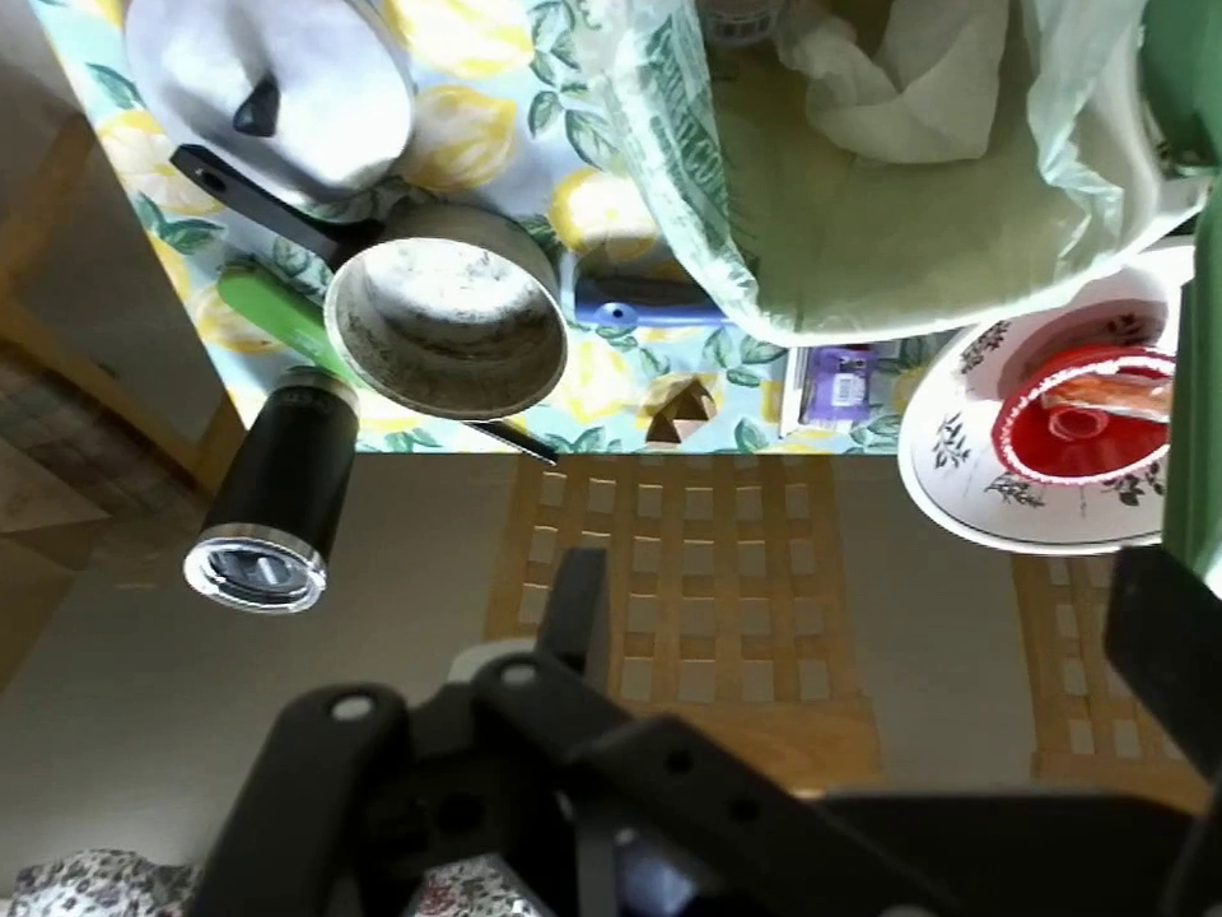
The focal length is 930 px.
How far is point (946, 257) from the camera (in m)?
0.41
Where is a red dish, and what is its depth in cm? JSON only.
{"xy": [1066, 446], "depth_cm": 74.2}
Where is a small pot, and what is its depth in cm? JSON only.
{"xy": [448, 312], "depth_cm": 69.1}
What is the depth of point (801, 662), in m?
0.93
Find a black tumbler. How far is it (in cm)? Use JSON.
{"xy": [281, 483], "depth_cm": 66.4}
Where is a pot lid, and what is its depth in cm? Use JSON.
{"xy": [290, 89], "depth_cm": 53.4}
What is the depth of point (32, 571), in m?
1.24
